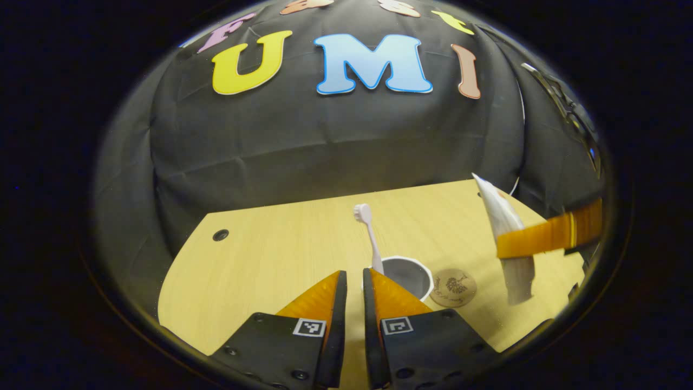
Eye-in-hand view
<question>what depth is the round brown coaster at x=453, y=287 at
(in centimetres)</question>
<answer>About 23.1 cm.</answer>
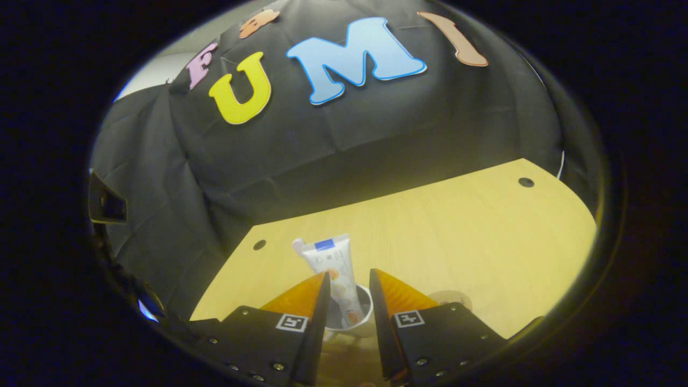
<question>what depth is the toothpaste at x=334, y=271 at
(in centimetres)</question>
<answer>About 14.1 cm.</answer>
